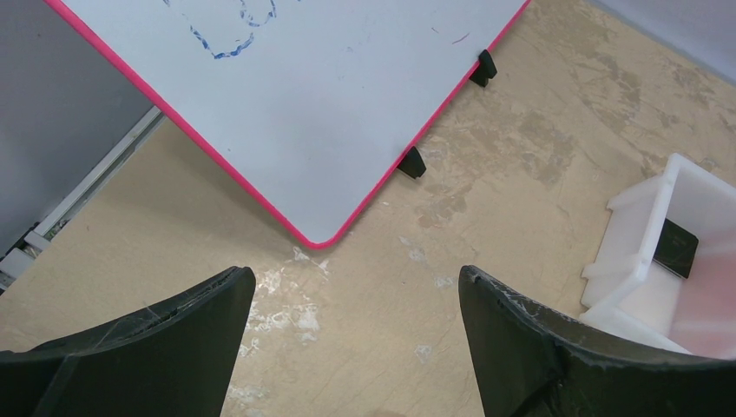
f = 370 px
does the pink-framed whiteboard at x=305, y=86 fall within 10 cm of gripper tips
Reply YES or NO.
NO.

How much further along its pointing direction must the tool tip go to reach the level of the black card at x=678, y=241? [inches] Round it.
7 in.

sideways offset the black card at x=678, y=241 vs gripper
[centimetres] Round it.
35 cm to the right.

